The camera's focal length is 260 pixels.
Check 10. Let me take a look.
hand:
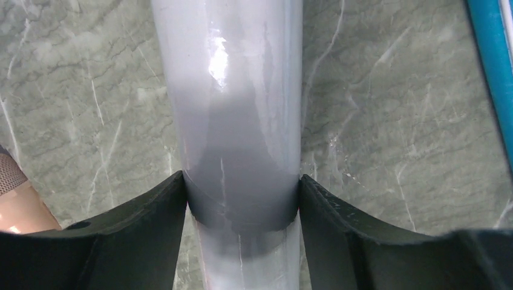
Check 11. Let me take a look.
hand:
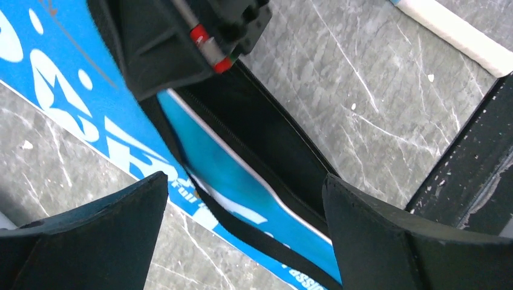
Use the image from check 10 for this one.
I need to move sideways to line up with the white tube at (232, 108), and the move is 2 mm to the left.
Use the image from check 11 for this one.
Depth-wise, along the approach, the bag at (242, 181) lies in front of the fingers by 83 mm.
